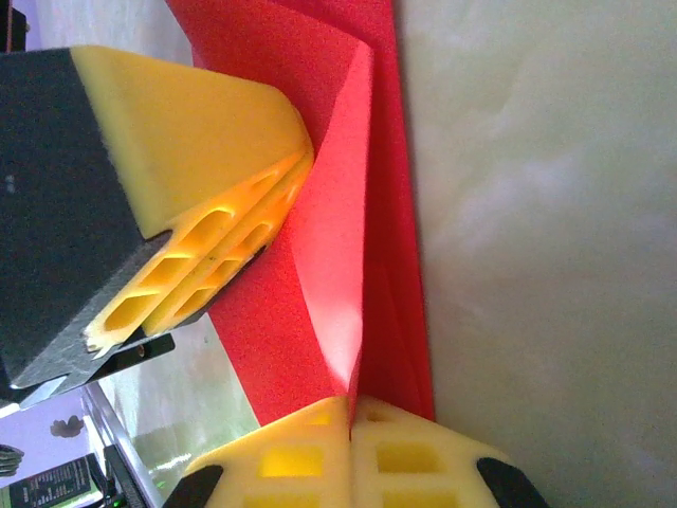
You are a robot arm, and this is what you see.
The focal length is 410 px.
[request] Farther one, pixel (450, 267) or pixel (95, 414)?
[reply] Pixel (95, 414) is further.
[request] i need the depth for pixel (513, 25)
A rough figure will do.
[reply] Somewhere near 6 cm.
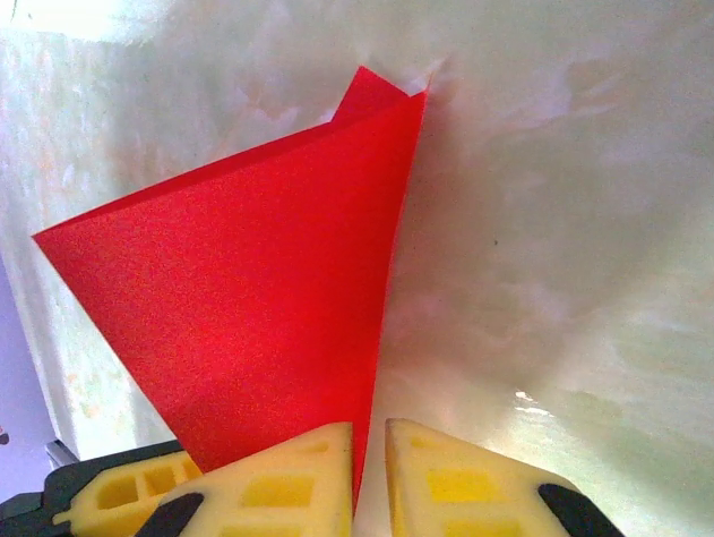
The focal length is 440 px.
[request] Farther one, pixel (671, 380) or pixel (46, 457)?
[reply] Pixel (46, 457) is further.
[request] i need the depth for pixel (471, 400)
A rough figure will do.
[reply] Somewhere near 11 cm.
